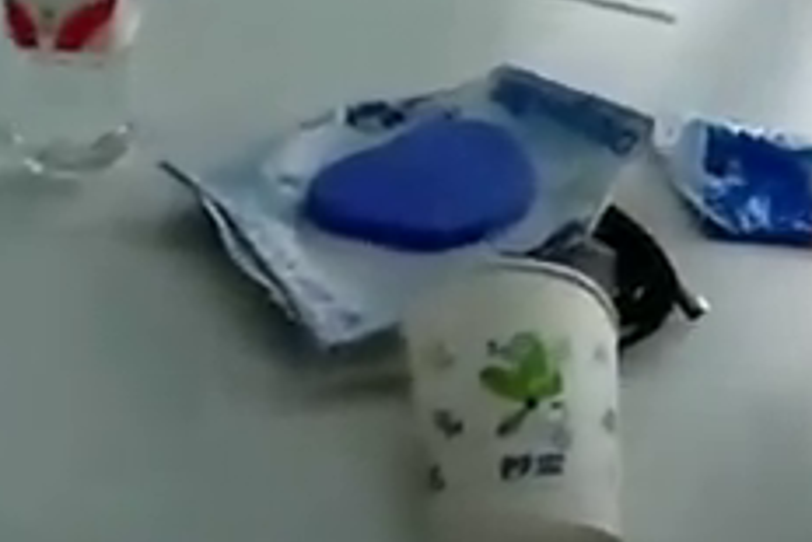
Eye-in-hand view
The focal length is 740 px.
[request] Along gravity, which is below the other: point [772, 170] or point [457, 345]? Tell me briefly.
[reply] It's point [772, 170].
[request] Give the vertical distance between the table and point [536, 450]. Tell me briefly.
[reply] It's 5.2 centimetres up.
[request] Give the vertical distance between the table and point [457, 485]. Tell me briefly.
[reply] Its height is 3.7 centimetres.
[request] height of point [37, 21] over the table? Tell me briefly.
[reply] Its height is 7.4 centimetres.
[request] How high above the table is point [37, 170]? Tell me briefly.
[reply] It's 0.0 centimetres up.
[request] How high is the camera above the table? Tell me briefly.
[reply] The camera is at 20.2 centimetres.
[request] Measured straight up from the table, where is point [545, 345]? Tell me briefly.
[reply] It's 5.8 centimetres up.
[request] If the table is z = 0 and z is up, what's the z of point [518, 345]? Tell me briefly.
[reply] It's 5.7 centimetres up.
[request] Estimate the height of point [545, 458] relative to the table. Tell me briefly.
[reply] It's 5.2 centimetres up.
